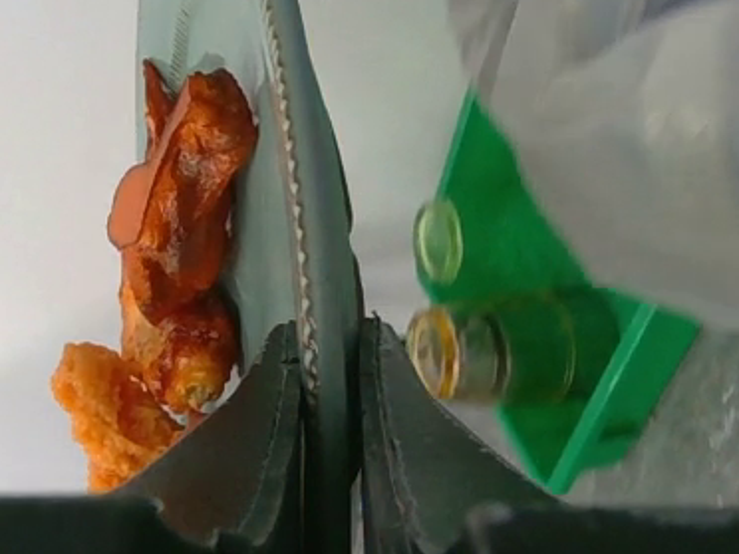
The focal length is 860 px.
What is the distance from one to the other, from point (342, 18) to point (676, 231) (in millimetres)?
491

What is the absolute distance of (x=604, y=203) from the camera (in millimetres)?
138

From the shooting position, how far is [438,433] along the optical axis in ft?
0.31

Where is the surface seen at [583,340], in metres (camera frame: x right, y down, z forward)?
(0.143, 0.042, 0.582)

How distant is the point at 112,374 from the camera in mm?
225

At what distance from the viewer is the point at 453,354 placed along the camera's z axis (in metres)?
0.56

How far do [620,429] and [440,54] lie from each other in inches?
11.60

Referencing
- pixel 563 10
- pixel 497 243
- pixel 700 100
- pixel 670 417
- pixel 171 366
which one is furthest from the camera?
pixel 497 243

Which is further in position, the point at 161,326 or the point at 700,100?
the point at 161,326

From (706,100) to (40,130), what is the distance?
543 millimetres

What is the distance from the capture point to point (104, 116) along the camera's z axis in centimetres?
59.0

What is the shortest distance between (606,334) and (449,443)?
0.52 metres

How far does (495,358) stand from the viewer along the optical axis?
56.3cm

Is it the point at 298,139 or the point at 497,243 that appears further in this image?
the point at 497,243

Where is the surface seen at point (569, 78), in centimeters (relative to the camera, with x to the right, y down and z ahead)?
(3.4, -3.4, 14.6)

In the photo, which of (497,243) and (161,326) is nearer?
(161,326)

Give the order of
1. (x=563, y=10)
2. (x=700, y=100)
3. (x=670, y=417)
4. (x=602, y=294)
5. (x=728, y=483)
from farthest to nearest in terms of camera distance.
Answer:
(x=602, y=294)
(x=670, y=417)
(x=728, y=483)
(x=563, y=10)
(x=700, y=100)

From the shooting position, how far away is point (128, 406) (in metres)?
0.22

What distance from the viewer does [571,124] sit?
0.444 feet

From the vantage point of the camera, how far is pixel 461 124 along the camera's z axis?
65.0cm

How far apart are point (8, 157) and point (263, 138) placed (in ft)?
1.53

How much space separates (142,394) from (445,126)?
1.670 ft

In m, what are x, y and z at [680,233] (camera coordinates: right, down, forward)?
(0.047, -0.007, 0.132)
